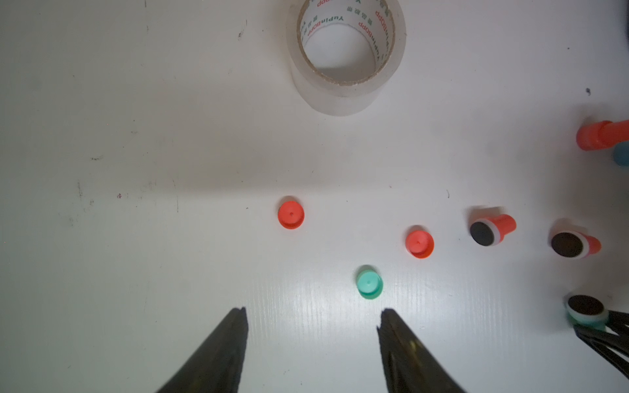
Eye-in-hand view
How much lateral travel brings the tool tip in line with the red cap at x=291, y=215 (centimeters)?
2.2 left
Tool tip moves 6.9cm along its heading. Still short of the red cap at x=291, y=215 afterwards? Yes or no?
Yes
Q: lateral offset of the small green cap at x=370, y=285 from the end effector's fingertips. Measure in centimeters.
5.8 right
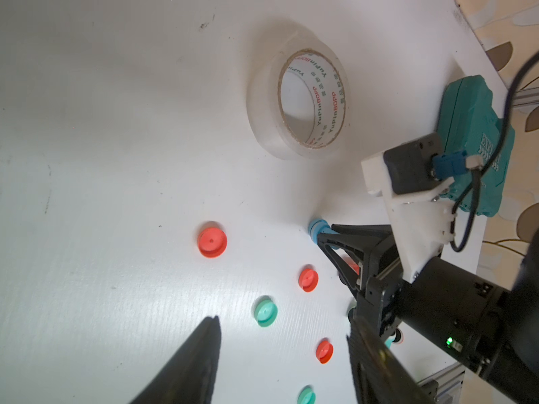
How much lateral travel brings the tool tip in line with the tape roll (centimeters)?
1.4 right
Tool tip moves 20cm along its heading. Still short of the red round cap at x=213, y=239 afterwards? Yes or no?
No
Q: lateral offset of the red round cap at x=213, y=239 from the end effector's fingertips. Measure in centimeters.
6.8 left
